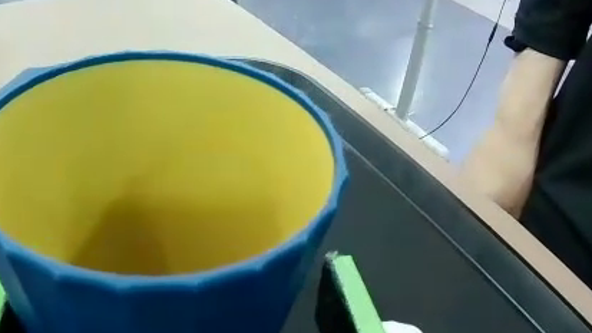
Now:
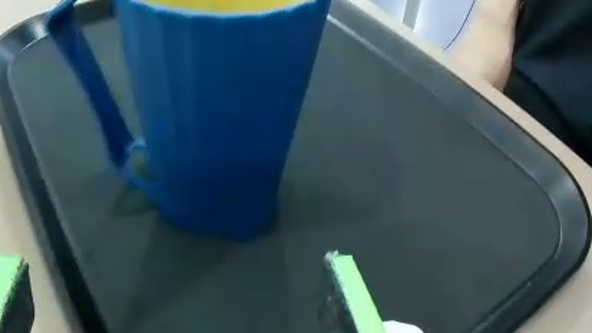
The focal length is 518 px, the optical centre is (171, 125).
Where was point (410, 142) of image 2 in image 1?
[414, 317]
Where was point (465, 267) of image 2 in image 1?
out of view
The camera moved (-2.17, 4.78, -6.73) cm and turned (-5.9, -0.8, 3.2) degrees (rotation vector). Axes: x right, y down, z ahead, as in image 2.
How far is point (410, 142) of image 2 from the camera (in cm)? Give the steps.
In image 1: (414, 317)
Lens distortion: too large to triangulate
Depth ~ 27.4 cm
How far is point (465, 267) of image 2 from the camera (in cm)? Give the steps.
In image 1: out of view, so can't triangulate
Depth ~ 20.8 cm
